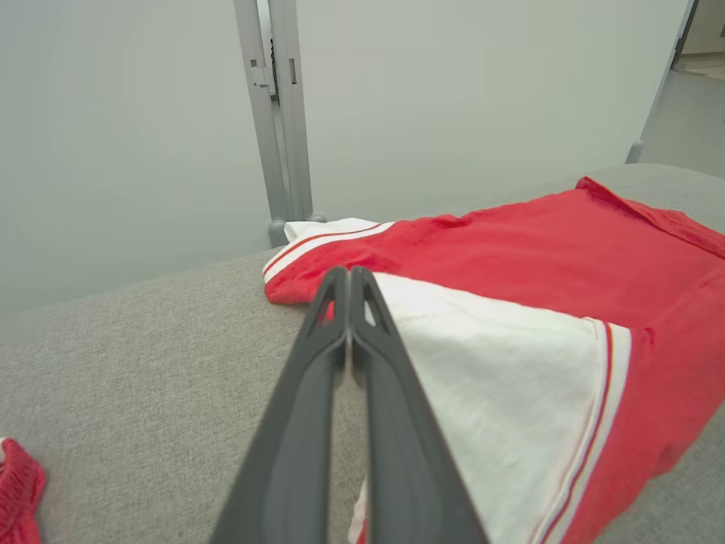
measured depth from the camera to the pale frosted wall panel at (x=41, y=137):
44.6 centimetres
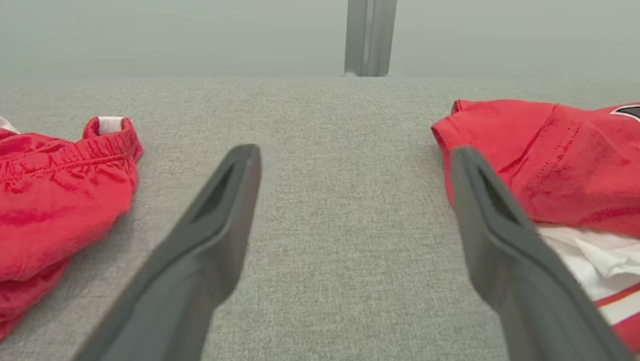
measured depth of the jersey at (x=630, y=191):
25.6 centimetres
